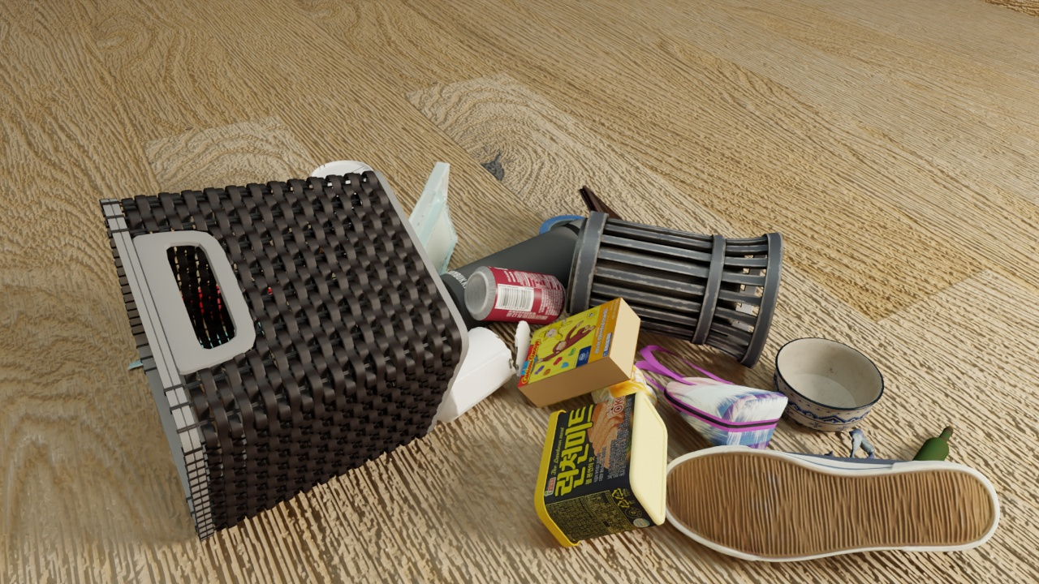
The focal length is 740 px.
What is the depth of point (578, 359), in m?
0.82
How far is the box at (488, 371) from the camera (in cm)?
85.2
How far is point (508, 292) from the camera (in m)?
0.86
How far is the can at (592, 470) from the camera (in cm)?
71.7
